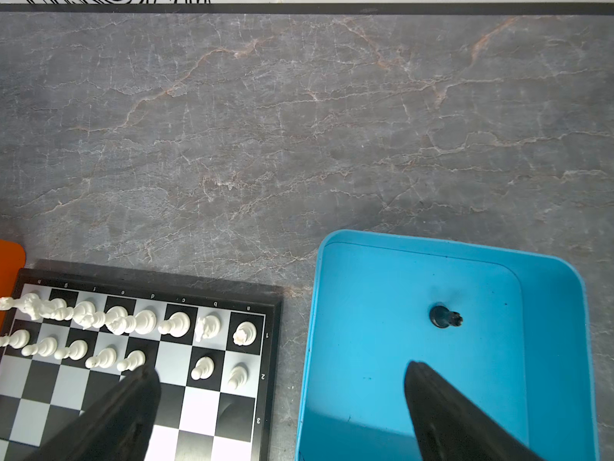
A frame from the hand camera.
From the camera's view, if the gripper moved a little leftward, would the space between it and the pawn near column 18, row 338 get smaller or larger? smaller
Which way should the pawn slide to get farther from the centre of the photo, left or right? left
